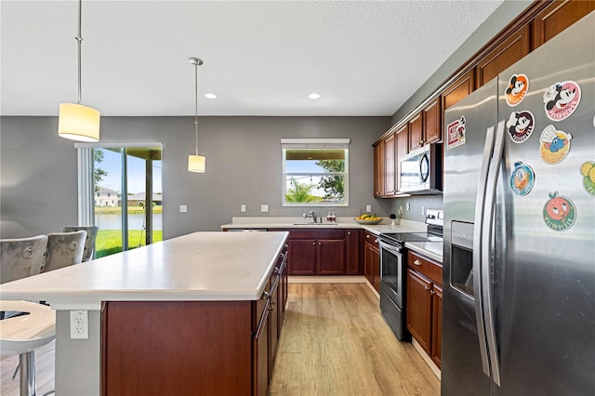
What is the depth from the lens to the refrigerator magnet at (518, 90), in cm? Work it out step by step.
Opposite edges: (523, 74), (510, 106)
True span across the view: about 12.8 cm
Span in the image = sqrt((523 - 510)^2 + (106 - 74)^2) = 35 px
Focal length: about 280 px
Depth = focal length * true span / span in the image = 280 * 12.8 / 35 = 102.4 cm
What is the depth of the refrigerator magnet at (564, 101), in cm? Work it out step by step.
Opposite edges: (561, 81), (561, 121)
True span across the view: about 12.0 cm
Span in the image = 121 - 81 = 40 px
Depth = focal length * true span / span in the image = 280 * 12.0 / 40 = 84.0 cm
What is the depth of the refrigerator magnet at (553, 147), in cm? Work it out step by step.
Opposite edges: (551, 124), (551, 164)
True span across the view: about 12.6 cm
Span in the image = 164 - 124 = 40 px
Depth = focal length * true span / span in the image = 280 * 12.6 / 40 = 88.2 cm
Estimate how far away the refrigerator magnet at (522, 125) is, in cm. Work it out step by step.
Opposite edges: (520, 111), (520, 143)
True span across the view: about 11.5 cm
Span in the image = 143 - 111 = 32 px
Depth = focal length * true span / span in the image = 280 * 11.5 / 32 = 100.6 cm
